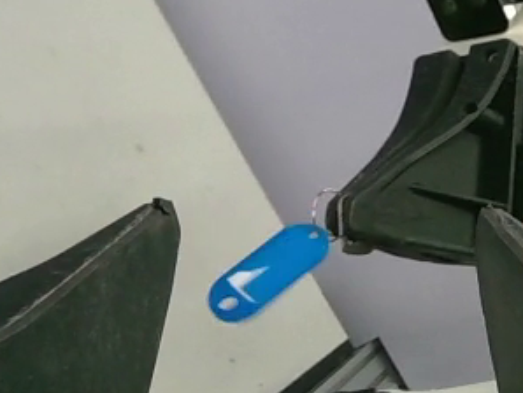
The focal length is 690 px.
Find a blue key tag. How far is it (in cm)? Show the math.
Position in the image: (265, 274)
Opposite edges: (254, 251), (285, 292)
Span in the image = √((285 - 254)² + (292 - 251)²) = 51 px
Real span ≈ 1.7 cm
Depth = focal length · real span / span in the image = 690 · 1.7 / 51 = 23.0 cm
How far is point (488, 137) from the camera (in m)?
0.305
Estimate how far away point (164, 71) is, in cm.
91.9
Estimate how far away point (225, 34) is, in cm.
101.6
